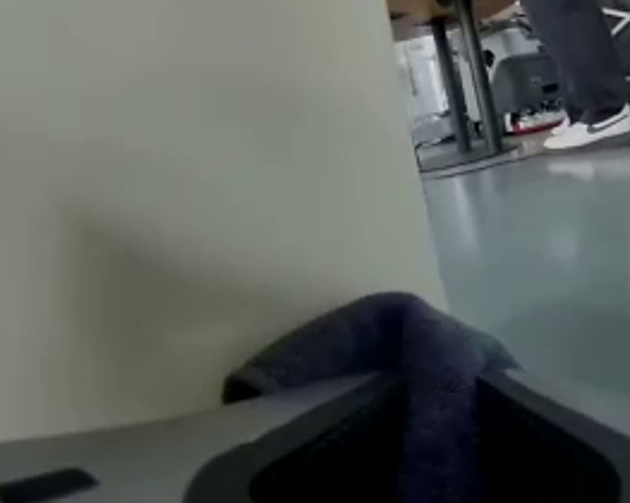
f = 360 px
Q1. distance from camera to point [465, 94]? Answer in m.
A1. Estimated at 2.00 m.

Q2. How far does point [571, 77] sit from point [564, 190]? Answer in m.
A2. Around 0.49 m.

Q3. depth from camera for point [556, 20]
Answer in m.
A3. Around 0.74 m.

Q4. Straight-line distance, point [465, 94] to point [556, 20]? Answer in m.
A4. 1.33 m or so.

